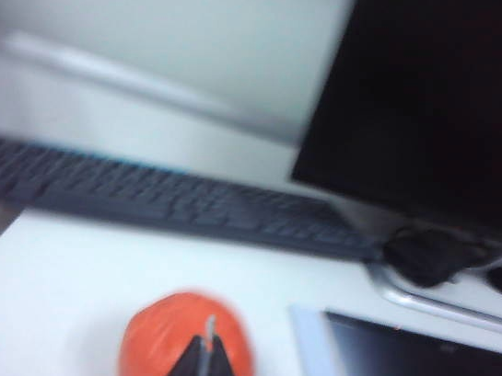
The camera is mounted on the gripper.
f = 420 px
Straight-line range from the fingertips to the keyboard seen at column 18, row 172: 36.8 centimeters.
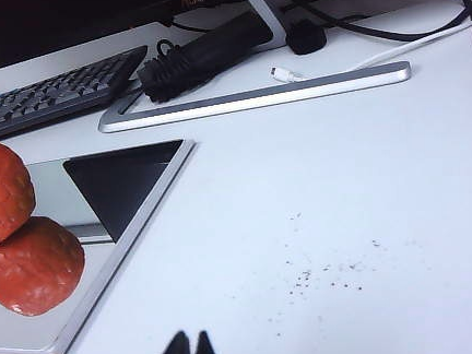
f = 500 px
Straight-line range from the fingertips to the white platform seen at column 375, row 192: 20.1 centimeters.
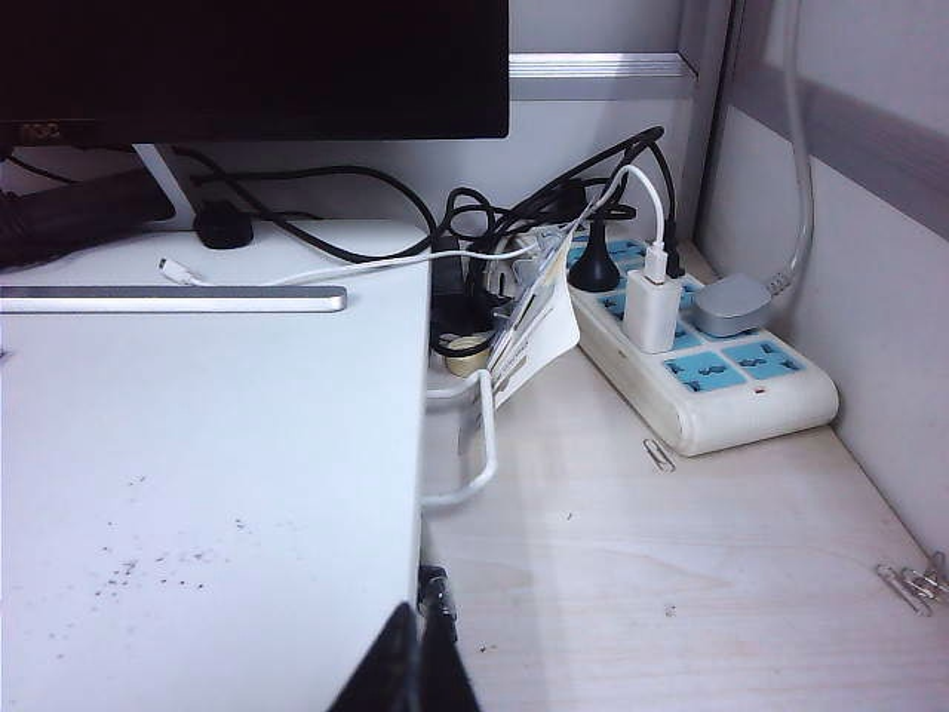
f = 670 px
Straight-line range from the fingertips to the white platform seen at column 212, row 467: 20.5 centimeters.
